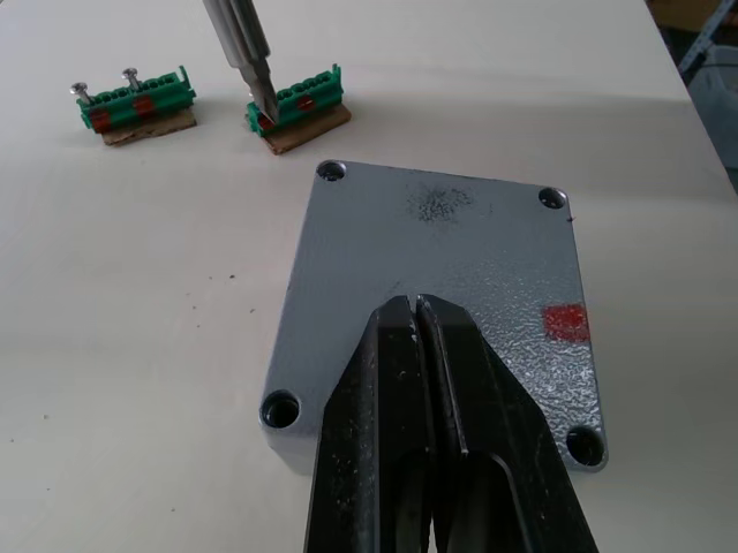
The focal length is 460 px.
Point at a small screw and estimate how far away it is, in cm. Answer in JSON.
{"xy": [77, 89], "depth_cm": 18.7}
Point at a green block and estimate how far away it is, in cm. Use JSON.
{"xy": [318, 92], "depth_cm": 20.9}
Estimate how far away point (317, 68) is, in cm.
24.1
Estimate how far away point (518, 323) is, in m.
0.11
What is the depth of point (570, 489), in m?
0.06
